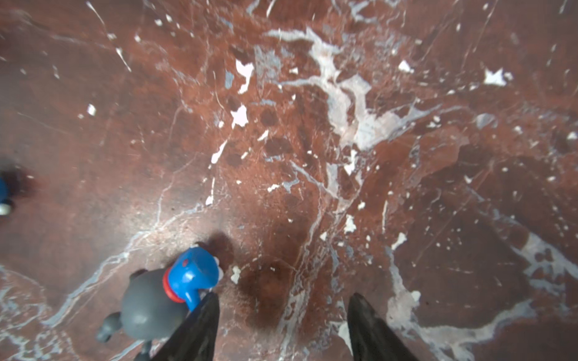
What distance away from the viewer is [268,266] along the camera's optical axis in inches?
4.54

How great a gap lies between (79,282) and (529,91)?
10.57 inches

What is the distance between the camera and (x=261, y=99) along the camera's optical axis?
4.61 inches

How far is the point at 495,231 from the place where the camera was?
0.395 ft

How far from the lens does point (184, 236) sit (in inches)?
4.49

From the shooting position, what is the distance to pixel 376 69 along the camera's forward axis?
12.0 centimetres

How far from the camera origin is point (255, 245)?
0.115 meters

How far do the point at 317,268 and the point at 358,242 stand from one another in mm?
26

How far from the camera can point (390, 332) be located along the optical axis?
0.071 meters

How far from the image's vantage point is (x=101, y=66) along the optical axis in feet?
0.375

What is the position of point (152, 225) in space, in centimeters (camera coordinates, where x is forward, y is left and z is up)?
(11.3, 7.6, -2.3)

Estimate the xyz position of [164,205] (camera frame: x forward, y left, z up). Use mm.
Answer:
(114, 69, -13)

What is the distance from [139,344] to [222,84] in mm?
143

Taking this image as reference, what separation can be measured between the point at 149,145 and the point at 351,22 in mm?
130

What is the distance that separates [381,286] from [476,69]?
0.407ft

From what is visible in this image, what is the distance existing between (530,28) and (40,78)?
27.5cm

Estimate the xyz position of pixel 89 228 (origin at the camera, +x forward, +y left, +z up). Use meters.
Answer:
(0.112, 0.111, -0.025)

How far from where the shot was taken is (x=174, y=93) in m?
0.115
